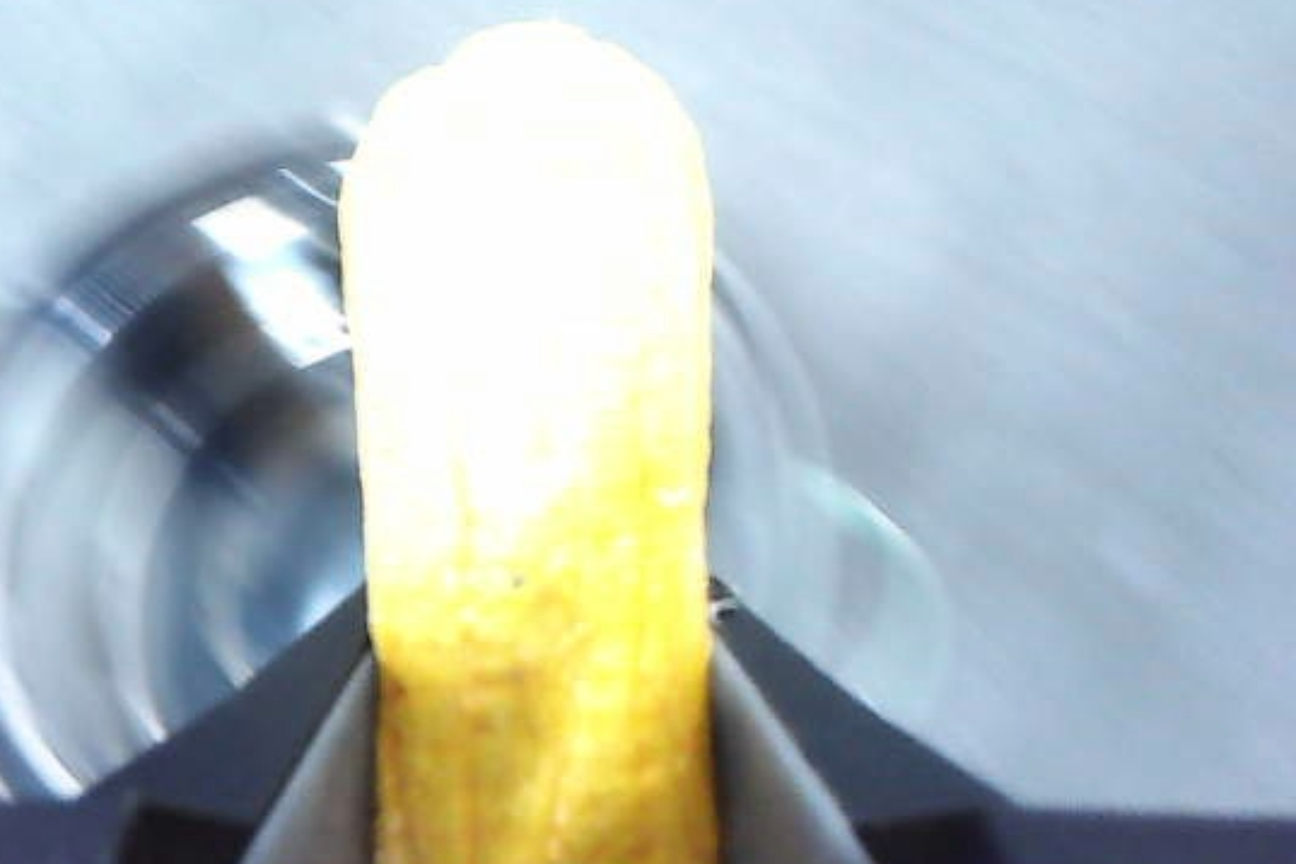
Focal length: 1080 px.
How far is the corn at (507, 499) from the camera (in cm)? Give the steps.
Actual span ≈ 3.4 cm
Edge pixels: (363, 502), (706, 495)
Span in the image = √((706 - 363)² + (502 - 495)²) = 343 px
Depth = focal length · actual span / span in the image = 1080 · 3.4 / 343 = 10.7 cm
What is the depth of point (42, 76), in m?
0.507
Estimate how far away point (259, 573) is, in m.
0.376
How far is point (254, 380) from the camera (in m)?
0.376
